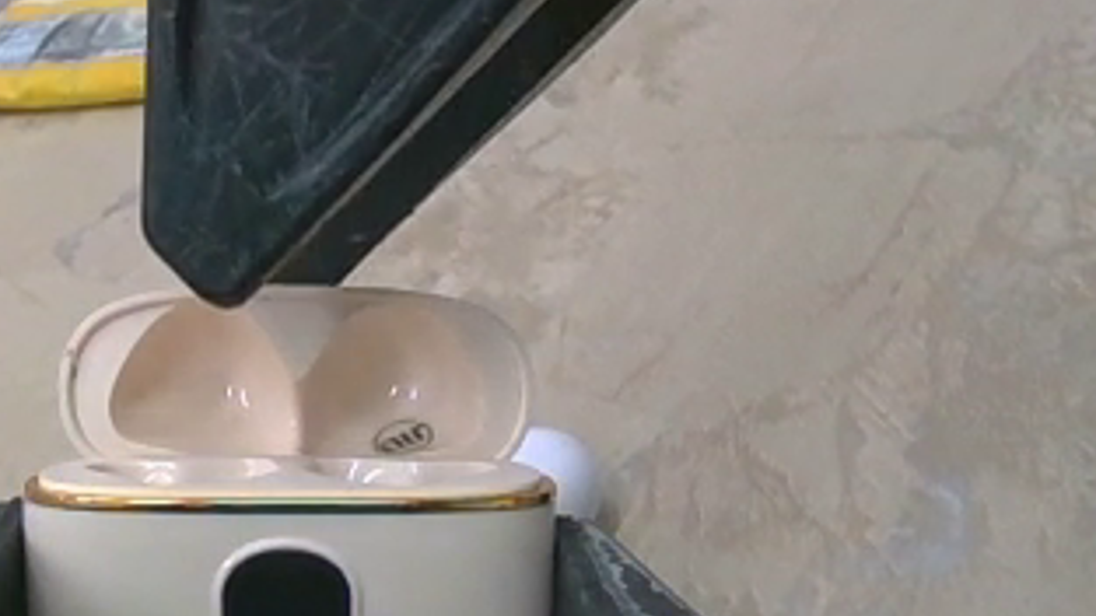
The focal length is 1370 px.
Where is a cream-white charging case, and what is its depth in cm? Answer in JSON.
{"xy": [292, 554], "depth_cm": 12.7}
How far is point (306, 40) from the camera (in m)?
0.13
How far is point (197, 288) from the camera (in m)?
0.13
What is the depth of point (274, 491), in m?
0.13
